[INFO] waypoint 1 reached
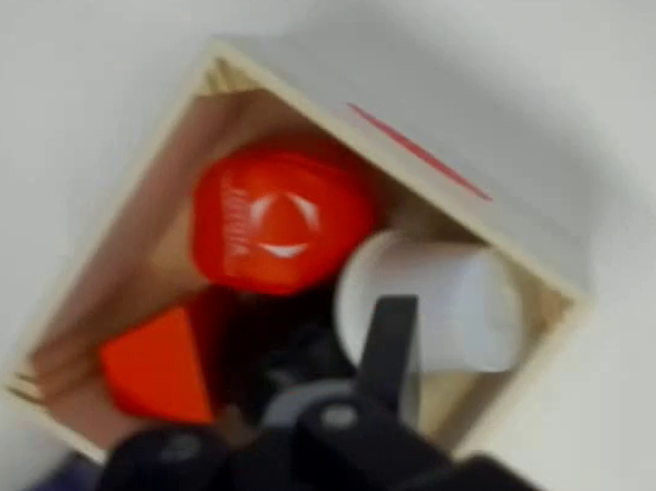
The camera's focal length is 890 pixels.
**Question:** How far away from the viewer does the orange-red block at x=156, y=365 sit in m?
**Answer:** Somewhere near 0.306 metres.

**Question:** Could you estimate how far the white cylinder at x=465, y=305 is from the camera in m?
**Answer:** Depth: 0.252 metres.

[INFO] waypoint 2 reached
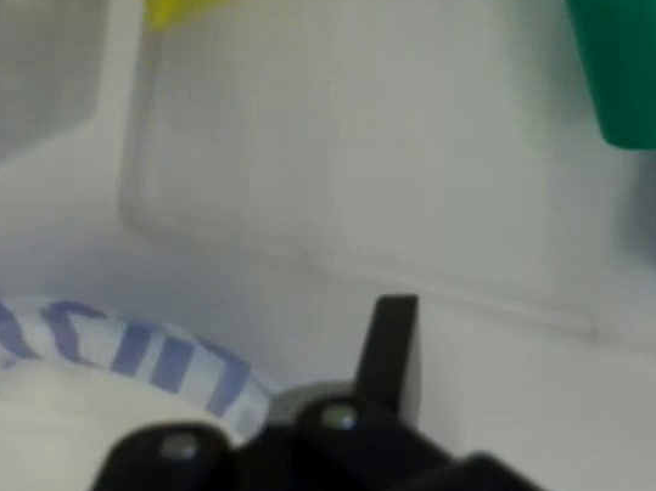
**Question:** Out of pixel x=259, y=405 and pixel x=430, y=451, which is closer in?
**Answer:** Pixel x=430, y=451 is nearer.

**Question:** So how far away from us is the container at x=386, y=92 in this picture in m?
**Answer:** Around 0.206 metres.

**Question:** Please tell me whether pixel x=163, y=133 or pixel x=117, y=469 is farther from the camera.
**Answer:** That would be pixel x=163, y=133.

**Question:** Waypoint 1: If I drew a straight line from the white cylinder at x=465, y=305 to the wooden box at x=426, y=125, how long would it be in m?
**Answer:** I get 0.084 metres.

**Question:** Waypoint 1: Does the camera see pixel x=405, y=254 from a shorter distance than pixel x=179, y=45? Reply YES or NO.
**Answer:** YES

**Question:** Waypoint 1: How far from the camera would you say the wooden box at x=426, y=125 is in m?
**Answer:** I'd say 0.311 metres.

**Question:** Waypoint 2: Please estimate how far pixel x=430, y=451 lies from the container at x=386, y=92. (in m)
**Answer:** About 0.117 metres, straight-line.

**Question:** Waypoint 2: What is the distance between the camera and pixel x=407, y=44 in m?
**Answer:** It's about 0.201 metres away.

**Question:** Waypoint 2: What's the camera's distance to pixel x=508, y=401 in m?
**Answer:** Roughly 0.233 metres.

